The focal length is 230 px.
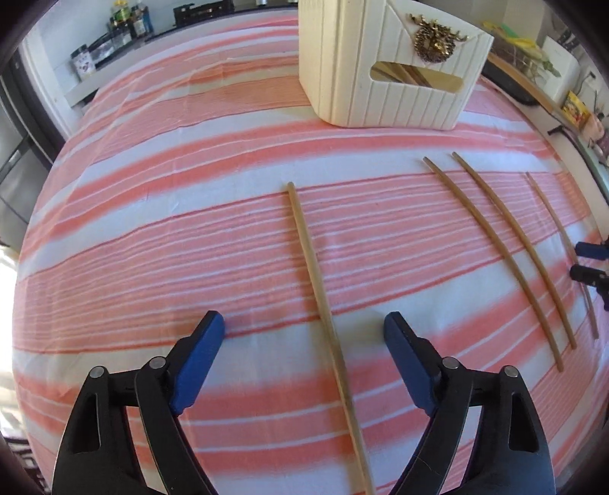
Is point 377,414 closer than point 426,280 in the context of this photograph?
Yes

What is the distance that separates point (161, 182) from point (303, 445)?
198 millimetres

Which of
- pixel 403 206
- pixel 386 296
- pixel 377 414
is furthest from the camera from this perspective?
pixel 403 206

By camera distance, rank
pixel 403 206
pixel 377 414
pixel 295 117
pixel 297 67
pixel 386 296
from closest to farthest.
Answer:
pixel 377 414
pixel 386 296
pixel 403 206
pixel 295 117
pixel 297 67

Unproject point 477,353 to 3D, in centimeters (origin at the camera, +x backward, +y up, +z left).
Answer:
(-10.3, -6.1, -10.6)

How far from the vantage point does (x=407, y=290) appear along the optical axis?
0.399 ft

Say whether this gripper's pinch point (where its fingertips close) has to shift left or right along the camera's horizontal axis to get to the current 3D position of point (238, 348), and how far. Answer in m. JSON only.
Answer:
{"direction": "left", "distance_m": 0.032}

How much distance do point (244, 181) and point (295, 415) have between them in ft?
0.477

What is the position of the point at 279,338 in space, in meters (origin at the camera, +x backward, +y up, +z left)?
(-0.112, -0.043, 0.012)

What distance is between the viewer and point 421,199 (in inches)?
5.81

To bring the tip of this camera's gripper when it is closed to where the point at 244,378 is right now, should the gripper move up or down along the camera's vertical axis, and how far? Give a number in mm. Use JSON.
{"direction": "down", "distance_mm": 28}

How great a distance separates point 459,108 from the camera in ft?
0.523

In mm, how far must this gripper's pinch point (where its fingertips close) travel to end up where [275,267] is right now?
30

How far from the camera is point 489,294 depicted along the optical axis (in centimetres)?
11.8

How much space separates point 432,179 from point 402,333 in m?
0.126

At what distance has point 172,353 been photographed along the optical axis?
7.5 centimetres

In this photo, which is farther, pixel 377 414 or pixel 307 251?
pixel 307 251

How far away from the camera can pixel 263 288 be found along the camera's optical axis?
0.123 meters

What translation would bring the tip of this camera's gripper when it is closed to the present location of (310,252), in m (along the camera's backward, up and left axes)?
(-0.001, 0.035, -0.005)

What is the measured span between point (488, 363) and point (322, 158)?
18.1cm

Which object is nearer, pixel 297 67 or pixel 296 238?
pixel 296 238

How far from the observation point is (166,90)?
9.00 inches

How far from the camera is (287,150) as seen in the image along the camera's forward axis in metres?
0.164

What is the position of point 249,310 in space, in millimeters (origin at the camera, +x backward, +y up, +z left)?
(-117, -31, 28)

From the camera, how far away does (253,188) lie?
149mm

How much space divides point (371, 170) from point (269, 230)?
8.6cm

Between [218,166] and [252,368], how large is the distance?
0.138 meters
